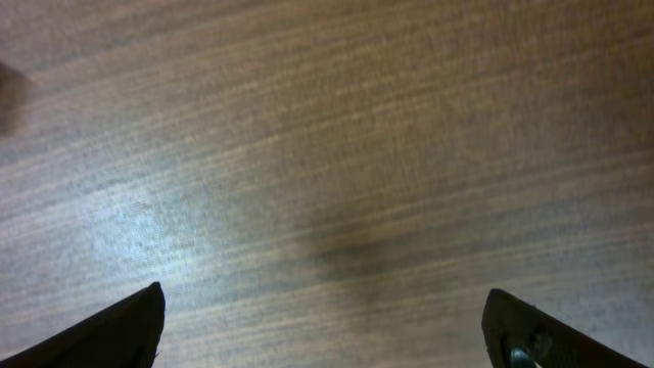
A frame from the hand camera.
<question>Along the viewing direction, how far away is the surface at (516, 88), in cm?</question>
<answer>approx. 13.8 centimeters</answer>
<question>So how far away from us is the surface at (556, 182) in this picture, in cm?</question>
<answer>approx. 13.6 centimeters</answer>
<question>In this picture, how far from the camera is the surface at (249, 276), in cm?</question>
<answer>approx. 15.2 centimeters</answer>
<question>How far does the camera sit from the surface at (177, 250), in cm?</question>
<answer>approx. 15.7 centimeters</answer>
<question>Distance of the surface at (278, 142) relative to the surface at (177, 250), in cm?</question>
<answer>approx. 7.1 centimeters</answer>
